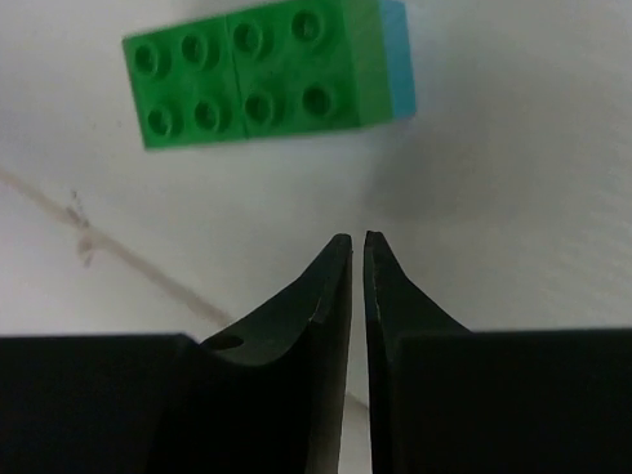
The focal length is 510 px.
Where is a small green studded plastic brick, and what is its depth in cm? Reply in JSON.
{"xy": [298, 65], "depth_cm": 11.5}
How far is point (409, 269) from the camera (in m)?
0.16
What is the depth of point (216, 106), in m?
0.12
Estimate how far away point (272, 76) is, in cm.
11.8
